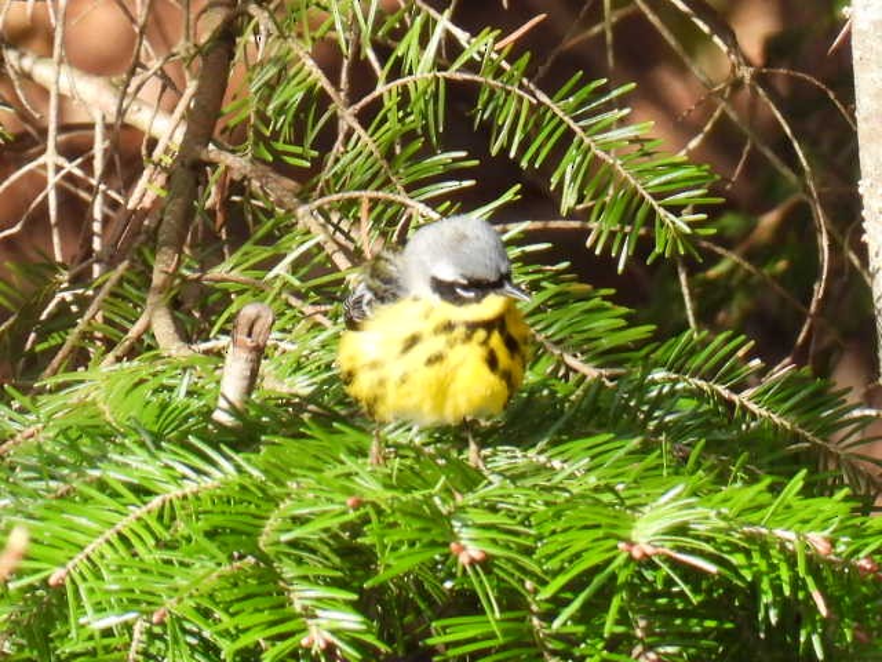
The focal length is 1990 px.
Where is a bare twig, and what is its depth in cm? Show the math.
Position in the image: (243, 362)
Edge pixels: (225, 425), (261, 304)
Size in pixels = √((261 − 225)² + (425 − 304)²) = 126 px
Actual size ≈ 3.4 cm
Distance from the camera = focal length × actual size / size in pixels = 1990 × 3.4 / 126 = 53.7 cm
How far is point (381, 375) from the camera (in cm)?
62.7
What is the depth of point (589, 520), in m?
0.470
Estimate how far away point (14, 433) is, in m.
0.556
